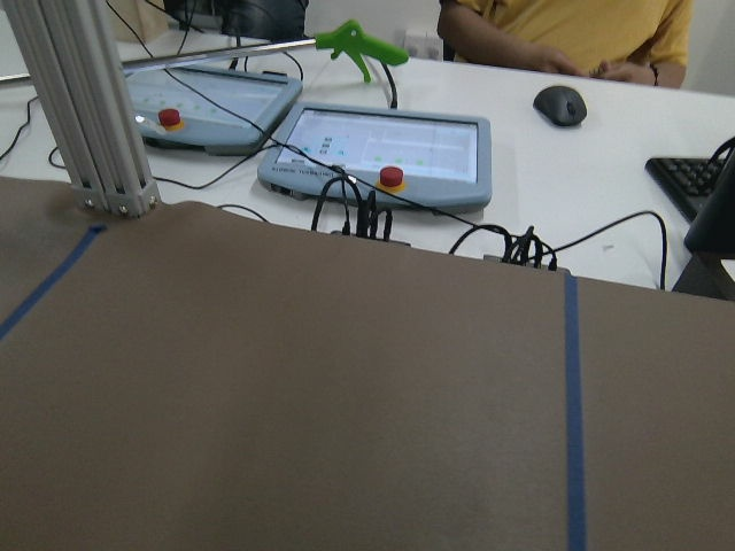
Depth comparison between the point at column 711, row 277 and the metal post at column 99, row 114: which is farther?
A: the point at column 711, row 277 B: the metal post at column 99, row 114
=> A
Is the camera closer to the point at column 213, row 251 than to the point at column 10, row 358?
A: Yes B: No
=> B
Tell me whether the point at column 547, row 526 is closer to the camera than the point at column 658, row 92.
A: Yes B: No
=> A
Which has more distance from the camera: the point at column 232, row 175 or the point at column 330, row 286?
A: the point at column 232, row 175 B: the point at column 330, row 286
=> A
